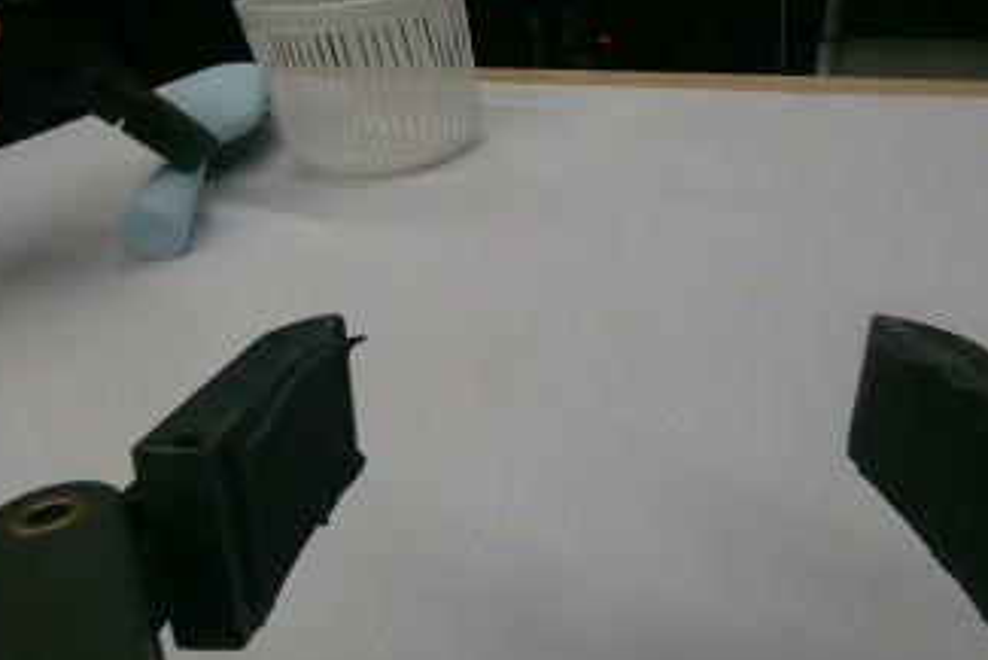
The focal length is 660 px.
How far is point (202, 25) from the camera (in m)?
1.337
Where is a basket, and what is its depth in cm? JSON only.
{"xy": [354, 31], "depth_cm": 32.4}
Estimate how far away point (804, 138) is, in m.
0.353
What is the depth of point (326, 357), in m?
0.083
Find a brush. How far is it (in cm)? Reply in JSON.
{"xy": [220, 95], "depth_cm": 42.0}
